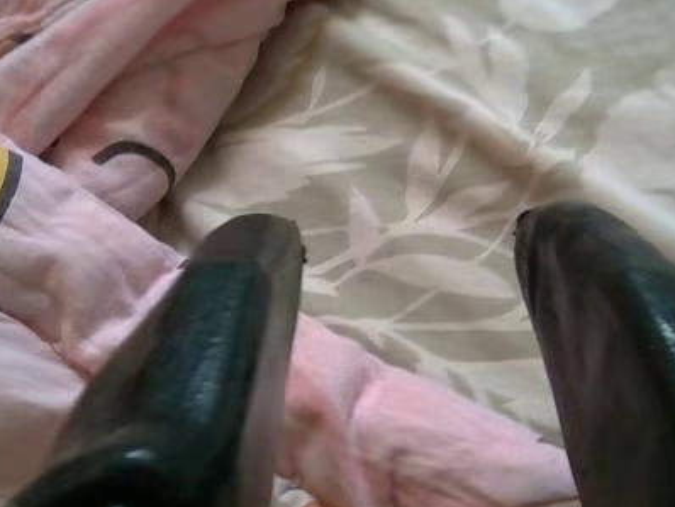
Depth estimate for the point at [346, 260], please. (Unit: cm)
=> 24.2 centimeters
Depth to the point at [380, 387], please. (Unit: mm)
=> 193 millimeters
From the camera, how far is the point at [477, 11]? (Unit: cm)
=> 27.9 centimeters
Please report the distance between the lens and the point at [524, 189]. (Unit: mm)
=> 232 millimeters
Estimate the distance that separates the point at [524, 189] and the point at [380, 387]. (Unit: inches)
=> 3.5 inches
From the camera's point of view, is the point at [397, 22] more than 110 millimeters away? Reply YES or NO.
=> YES
